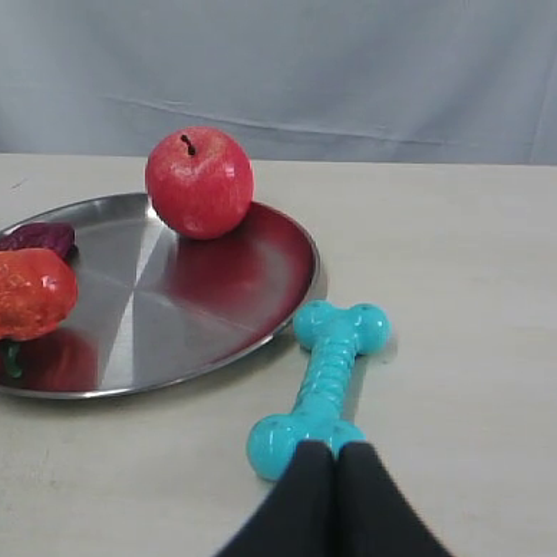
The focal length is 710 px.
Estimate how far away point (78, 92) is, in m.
1.08
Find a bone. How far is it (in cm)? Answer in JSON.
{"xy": [338, 336], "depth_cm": 41.3}
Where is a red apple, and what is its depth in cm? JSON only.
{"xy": [197, 171], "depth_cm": 51.3}
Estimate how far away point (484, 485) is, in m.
0.35
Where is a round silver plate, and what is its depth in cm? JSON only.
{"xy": [171, 307], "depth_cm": 48.9}
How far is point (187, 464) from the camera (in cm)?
37.2
